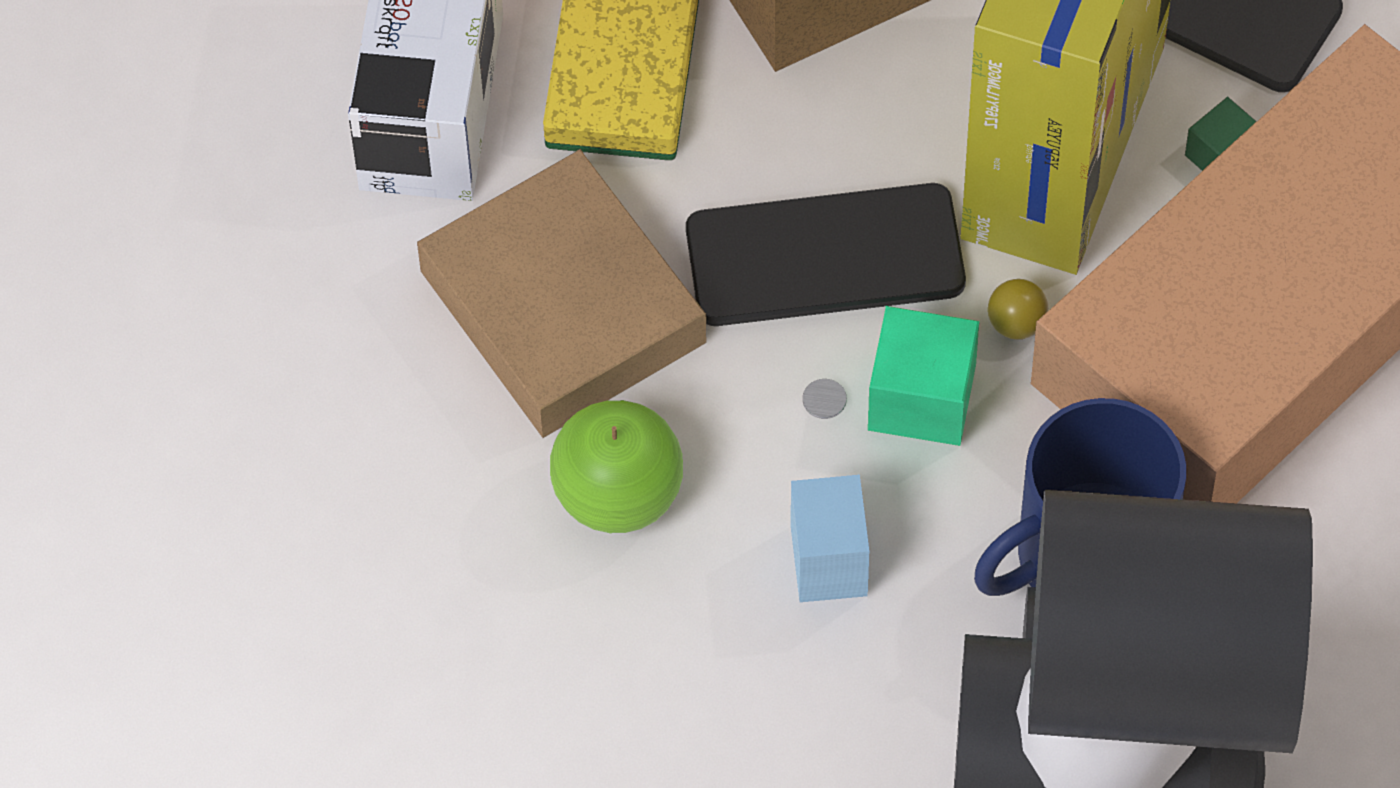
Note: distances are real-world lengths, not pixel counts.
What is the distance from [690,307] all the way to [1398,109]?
385 millimetres

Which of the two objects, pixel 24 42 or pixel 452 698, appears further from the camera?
pixel 24 42

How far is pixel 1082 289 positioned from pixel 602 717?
0.330 meters

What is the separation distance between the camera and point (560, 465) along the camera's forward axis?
2.471 metres

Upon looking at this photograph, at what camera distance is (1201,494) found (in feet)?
8.120

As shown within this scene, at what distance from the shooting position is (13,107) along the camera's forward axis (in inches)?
103.75

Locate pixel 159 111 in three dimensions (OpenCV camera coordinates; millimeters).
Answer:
(-293, -153, 2633)

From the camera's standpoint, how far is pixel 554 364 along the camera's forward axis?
99.10 inches

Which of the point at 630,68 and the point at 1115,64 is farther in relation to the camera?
the point at 630,68

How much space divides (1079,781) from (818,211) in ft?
1.733

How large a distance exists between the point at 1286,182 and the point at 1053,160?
130 mm

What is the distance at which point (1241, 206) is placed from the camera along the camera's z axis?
8.254ft

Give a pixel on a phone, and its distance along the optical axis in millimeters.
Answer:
[825,254], 2575 millimeters

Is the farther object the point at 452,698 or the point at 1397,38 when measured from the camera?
the point at 1397,38

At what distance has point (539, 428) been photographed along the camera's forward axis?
252.8 centimetres

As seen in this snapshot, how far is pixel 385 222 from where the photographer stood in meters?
2.598

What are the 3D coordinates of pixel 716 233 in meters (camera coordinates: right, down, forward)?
(0.009, -0.085, 2.582)

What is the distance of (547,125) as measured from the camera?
2.597 metres
